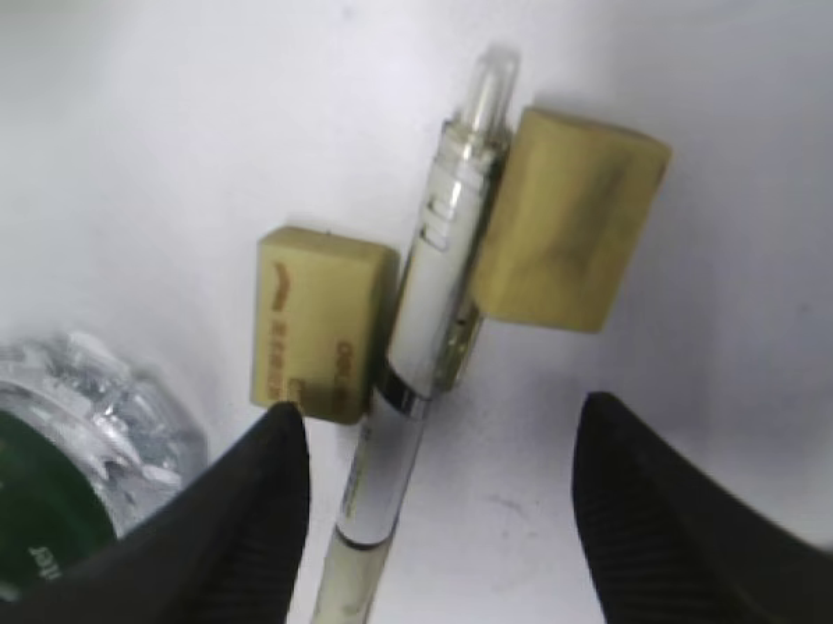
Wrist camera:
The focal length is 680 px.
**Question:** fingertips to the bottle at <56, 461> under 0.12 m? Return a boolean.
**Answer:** true

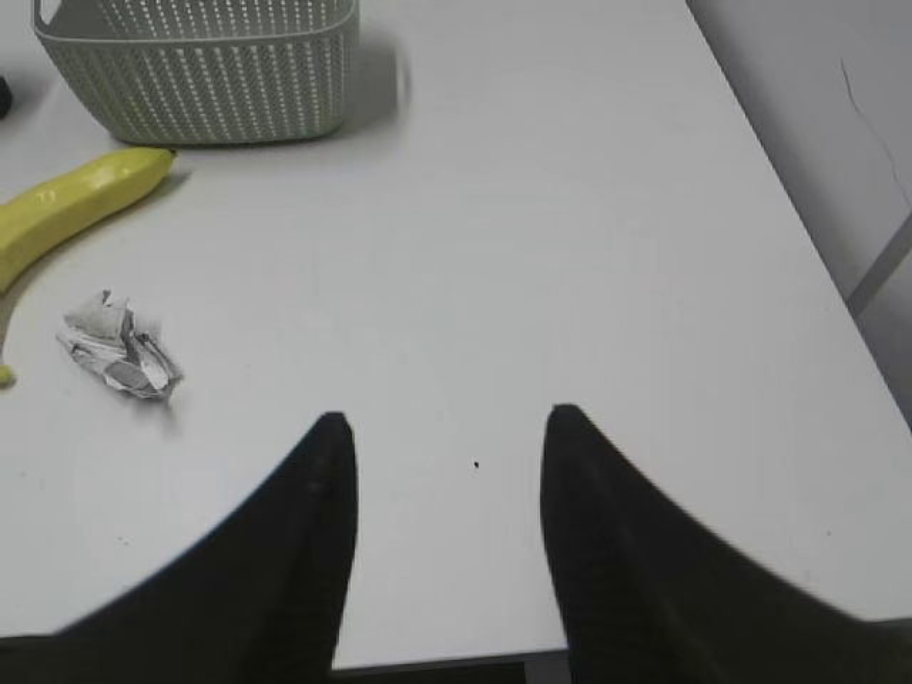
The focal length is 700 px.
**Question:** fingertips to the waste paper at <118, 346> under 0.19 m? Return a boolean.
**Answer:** false

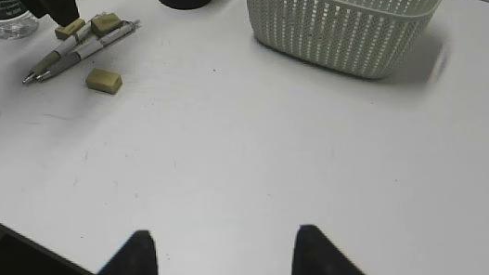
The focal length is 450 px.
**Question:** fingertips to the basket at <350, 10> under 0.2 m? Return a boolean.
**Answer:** false

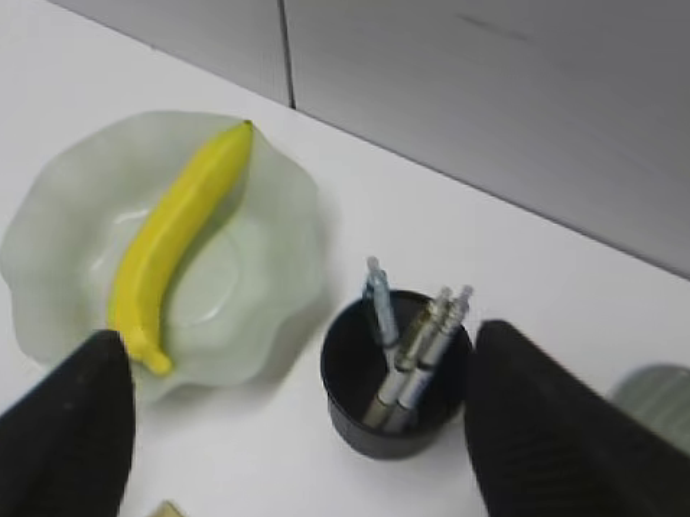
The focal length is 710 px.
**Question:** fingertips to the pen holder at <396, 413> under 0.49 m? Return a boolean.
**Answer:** true

